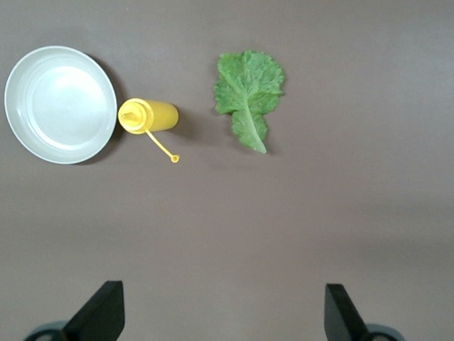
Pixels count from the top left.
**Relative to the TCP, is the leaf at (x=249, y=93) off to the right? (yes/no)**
Yes.

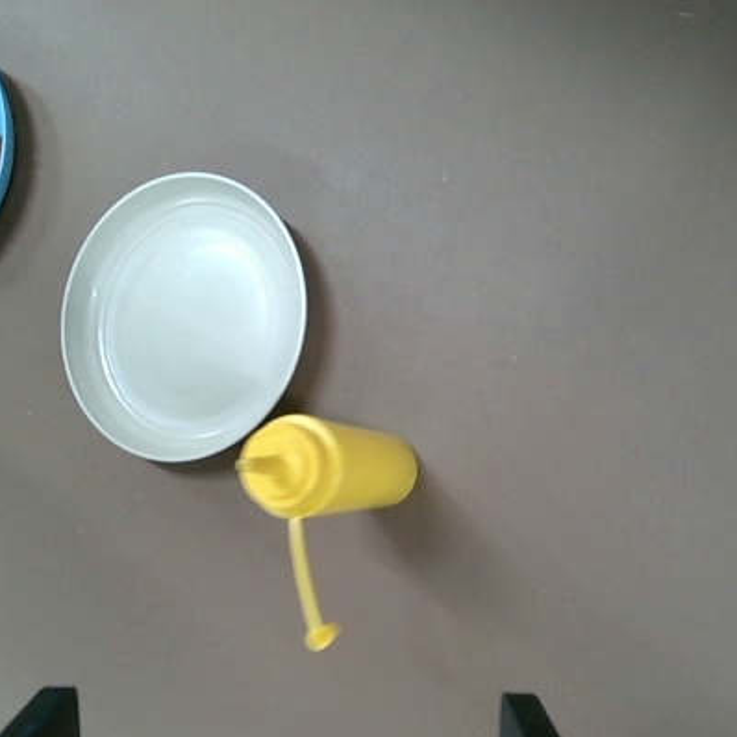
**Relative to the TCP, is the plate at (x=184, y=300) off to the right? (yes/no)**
No.

